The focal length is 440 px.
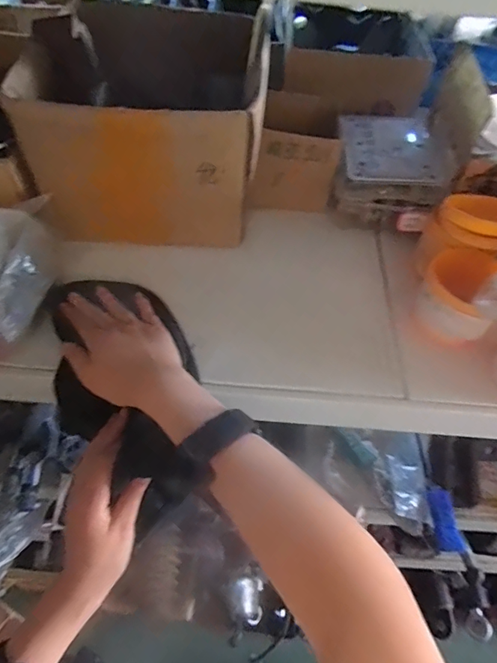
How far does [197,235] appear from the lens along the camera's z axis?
0.51 meters

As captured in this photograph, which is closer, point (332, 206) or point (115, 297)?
point (115, 297)

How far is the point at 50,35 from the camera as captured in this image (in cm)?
42.6

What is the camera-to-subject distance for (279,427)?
2.388 ft

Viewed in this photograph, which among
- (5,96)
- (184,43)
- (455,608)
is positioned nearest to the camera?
(5,96)

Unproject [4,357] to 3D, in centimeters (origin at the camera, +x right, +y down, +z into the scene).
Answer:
(-22.7, 2.4, 41.6)

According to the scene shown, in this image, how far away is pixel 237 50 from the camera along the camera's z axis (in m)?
0.47

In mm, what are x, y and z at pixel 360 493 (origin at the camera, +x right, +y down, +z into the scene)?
(180, 260, 714)

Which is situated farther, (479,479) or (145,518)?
(479,479)

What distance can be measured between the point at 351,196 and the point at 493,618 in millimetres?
1289

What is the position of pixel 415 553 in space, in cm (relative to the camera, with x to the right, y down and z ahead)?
(37.3, 49.5, 99.4)

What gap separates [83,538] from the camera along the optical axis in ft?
1.21

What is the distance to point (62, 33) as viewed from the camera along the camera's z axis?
16.70 inches

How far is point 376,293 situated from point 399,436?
33.3 centimetres

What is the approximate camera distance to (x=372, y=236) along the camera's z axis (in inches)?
21.50

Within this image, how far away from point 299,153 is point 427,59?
0.32 m

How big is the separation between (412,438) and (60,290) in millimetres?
606

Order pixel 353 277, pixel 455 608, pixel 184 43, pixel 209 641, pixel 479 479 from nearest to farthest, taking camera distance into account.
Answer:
pixel 184 43
pixel 353 277
pixel 479 479
pixel 209 641
pixel 455 608

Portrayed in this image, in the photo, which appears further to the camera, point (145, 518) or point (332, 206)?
point (332, 206)

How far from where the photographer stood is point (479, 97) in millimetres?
470

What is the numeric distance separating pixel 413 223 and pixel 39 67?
17.06 inches

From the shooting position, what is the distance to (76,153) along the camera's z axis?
418 millimetres

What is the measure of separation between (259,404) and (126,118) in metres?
0.29
